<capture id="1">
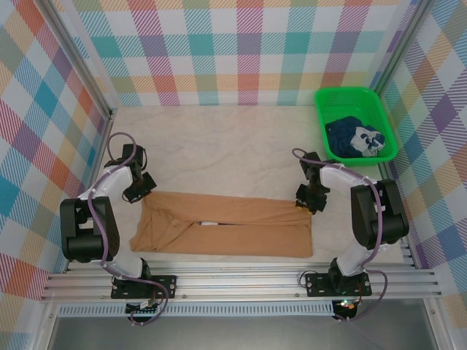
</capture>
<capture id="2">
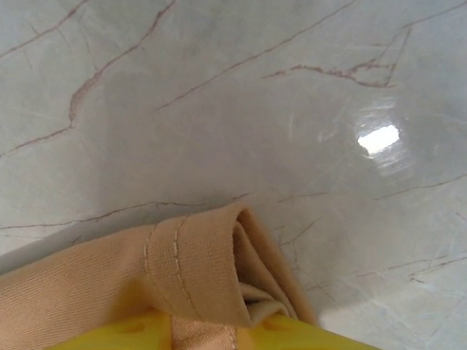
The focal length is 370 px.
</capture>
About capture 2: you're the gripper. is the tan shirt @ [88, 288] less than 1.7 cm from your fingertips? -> No.
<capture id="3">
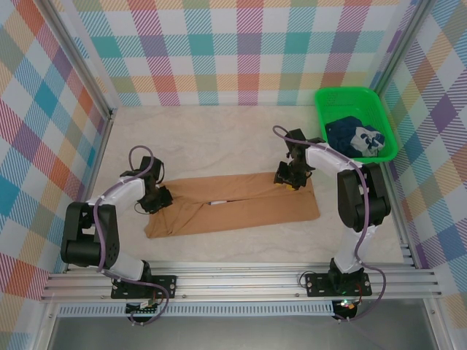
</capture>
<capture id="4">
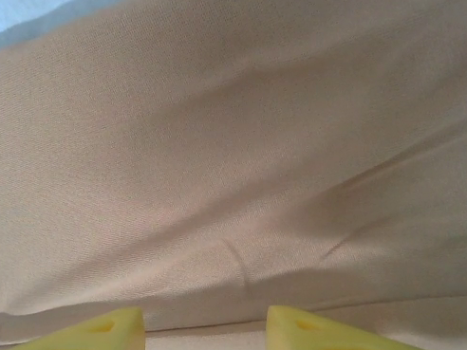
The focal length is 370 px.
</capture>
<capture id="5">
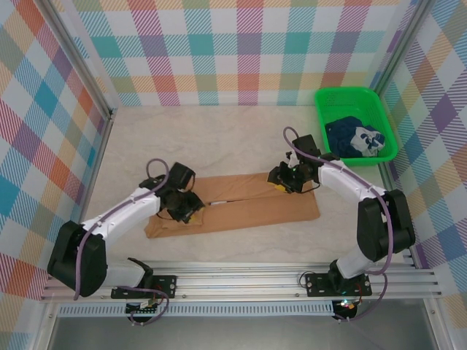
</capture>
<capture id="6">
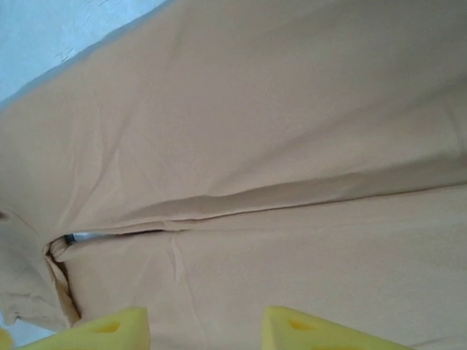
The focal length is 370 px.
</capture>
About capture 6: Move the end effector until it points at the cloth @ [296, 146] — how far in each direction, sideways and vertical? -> That's 4.1 cm right and 1.7 cm up.
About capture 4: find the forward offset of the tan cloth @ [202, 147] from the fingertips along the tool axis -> 3.3 cm in the pointing direction.
